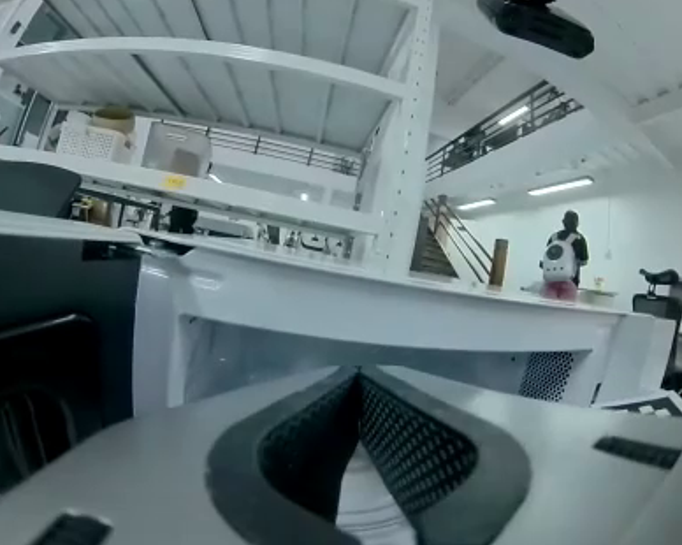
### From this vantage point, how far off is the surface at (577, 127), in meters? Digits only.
2.16

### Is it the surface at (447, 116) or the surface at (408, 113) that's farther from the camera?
surface at (447, 116)

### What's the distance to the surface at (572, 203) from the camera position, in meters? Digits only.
3.20

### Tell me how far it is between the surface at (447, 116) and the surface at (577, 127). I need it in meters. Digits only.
3.95

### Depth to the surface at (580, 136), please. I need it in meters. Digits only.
2.23

